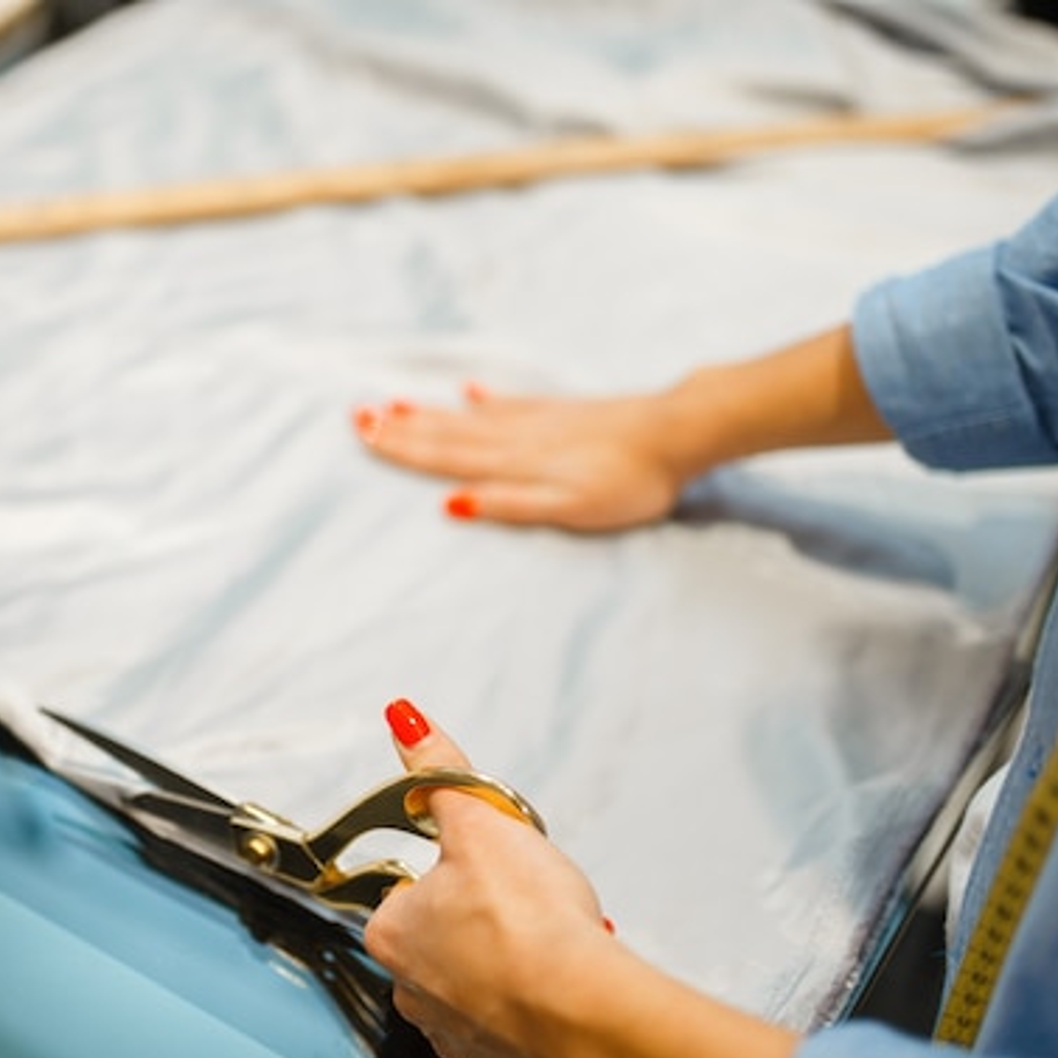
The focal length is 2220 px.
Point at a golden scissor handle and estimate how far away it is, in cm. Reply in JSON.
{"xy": [363, 820], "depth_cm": 88.6}
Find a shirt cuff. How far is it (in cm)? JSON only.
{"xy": [949, 369], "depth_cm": 101.6}
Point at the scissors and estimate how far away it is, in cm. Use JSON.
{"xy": [310, 851], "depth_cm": 90.7}
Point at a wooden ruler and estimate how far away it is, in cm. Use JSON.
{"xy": [338, 183], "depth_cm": 136.4}
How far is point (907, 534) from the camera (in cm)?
111.2
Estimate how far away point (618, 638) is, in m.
1.047
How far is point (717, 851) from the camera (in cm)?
95.0
